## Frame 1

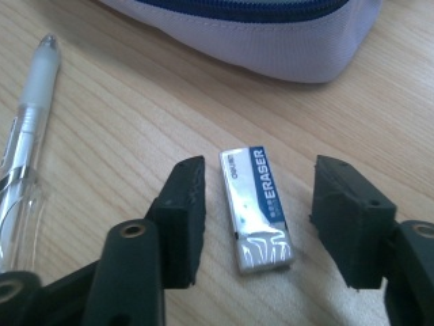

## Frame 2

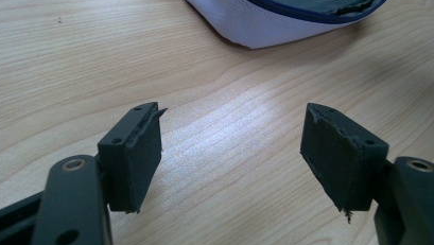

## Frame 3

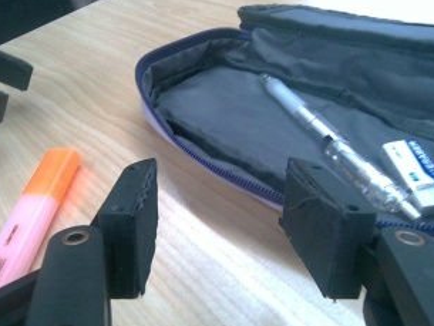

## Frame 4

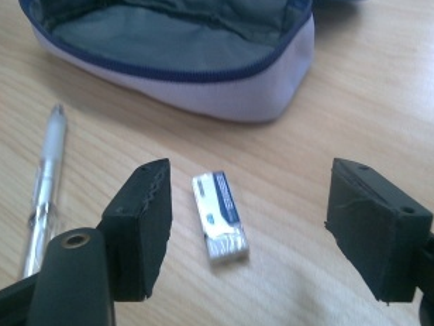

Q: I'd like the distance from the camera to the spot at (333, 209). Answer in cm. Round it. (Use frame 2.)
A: 14 cm
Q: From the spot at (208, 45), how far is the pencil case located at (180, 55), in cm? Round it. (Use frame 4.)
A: 2 cm
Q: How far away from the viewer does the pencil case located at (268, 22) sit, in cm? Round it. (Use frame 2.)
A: 16 cm
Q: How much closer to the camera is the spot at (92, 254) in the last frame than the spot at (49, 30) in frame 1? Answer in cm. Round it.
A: 11 cm
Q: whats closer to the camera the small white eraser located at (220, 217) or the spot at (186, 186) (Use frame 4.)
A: The small white eraser located at (220, 217)
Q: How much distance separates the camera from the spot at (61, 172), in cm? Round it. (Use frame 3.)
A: 19 cm
